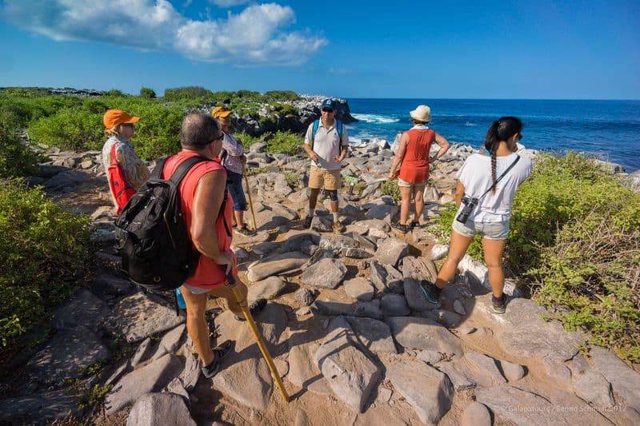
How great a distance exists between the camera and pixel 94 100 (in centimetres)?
2047

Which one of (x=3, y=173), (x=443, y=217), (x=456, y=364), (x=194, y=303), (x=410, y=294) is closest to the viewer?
(x=194, y=303)

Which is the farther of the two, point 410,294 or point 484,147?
point 410,294

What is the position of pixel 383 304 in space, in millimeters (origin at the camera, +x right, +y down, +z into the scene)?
(780, 1119, 3613)

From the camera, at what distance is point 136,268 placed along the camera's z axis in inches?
73.1

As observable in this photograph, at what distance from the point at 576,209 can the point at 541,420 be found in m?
2.77

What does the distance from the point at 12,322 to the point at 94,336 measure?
67 centimetres

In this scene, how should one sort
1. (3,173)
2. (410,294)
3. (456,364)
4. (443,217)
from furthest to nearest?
(3,173), (443,217), (410,294), (456,364)

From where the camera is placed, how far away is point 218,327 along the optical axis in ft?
10.5

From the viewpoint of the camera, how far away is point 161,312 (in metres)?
3.29

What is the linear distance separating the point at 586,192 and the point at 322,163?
388cm

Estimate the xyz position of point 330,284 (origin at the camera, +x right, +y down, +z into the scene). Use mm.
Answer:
(133, 945, 3908)

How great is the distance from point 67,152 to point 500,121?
13272 millimetres

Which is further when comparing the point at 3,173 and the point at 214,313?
the point at 3,173

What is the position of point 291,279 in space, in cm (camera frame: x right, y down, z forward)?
(-40, 92, 410)

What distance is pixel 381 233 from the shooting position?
5277mm

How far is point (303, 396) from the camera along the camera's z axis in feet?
8.63

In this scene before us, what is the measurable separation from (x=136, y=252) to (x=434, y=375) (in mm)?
2720

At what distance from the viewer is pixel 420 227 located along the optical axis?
547 cm

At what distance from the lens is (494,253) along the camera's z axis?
3.17 meters

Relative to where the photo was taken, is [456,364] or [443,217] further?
[443,217]

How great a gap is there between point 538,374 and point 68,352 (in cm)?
452

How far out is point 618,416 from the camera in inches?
97.3
